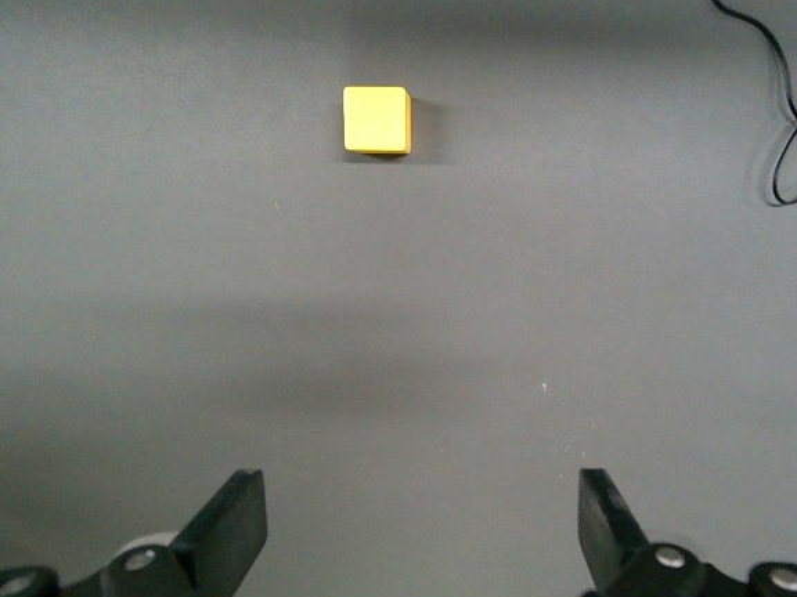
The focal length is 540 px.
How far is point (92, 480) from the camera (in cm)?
57.1
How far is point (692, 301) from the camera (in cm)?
51.0
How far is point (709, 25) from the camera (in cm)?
45.7
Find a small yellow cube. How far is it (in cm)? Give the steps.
Position in the image: (377, 109)
Edge pixels: (377, 86), (377, 152)
Size in pixels = 152 − 86 = 66 px
True size ≈ 5.2 cm
Distance = focal length × true size / size in pixels = 540 × 5.2 / 66 = 42.5 cm
